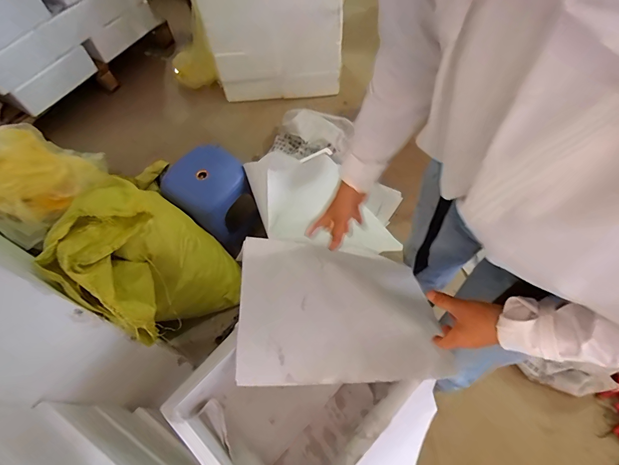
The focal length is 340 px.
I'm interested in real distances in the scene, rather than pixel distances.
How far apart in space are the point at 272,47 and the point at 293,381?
1514 millimetres

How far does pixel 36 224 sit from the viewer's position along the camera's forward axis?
3.055 feet

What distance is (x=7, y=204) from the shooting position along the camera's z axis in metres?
0.907

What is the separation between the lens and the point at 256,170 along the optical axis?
120.5 centimetres

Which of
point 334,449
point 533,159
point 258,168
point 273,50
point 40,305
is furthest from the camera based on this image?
point 273,50

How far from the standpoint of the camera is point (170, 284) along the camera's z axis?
0.931 metres

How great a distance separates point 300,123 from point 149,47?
1085 millimetres

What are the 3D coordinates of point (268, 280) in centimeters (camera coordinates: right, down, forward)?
(-8.1, 9.4, 67.0)

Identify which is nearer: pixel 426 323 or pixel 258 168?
pixel 426 323

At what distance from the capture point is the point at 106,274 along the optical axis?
2.045ft

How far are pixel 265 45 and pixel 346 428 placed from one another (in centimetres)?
156.8

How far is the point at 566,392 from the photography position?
3.333 feet

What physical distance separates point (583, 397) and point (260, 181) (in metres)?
1.199

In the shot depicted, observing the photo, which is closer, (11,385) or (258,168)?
(11,385)

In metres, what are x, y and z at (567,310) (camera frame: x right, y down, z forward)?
(0.265, 0.080, 0.351)

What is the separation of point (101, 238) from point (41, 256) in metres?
0.099

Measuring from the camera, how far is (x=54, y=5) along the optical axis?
1436mm

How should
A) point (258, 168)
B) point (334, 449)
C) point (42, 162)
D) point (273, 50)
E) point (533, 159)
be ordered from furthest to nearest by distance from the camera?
point (273, 50)
point (258, 168)
point (42, 162)
point (334, 449)
point (533, 159)

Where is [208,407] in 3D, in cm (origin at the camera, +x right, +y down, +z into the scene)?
(-18.4, 31.7, 61.7)

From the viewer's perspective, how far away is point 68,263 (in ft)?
1.932

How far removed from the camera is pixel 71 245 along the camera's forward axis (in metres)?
0.609

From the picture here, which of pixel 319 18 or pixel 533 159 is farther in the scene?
pixel 319 18

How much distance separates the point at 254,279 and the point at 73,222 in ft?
1.141
